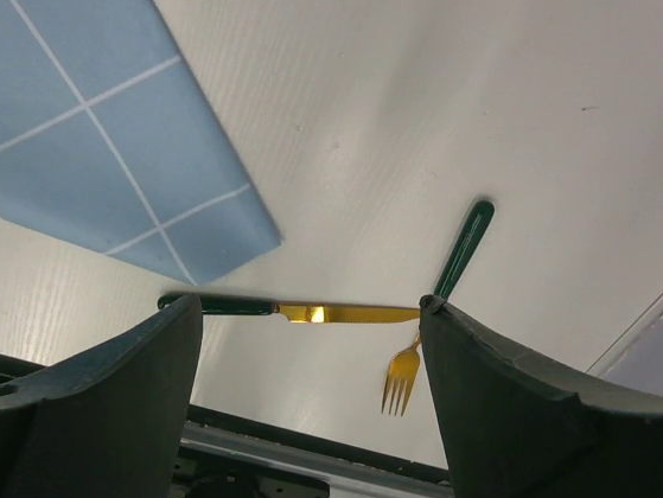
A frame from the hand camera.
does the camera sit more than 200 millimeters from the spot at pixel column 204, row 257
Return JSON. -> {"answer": true}
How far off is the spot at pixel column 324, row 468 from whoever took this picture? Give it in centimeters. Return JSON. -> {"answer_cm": 44.2}
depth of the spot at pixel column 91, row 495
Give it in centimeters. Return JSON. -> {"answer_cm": 7.4}
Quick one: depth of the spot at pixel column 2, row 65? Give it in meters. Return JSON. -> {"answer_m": 0.245}
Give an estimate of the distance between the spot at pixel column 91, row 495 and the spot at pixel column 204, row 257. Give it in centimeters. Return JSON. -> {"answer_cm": 24.8}
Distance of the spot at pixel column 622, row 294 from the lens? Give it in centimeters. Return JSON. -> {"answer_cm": 35.3}
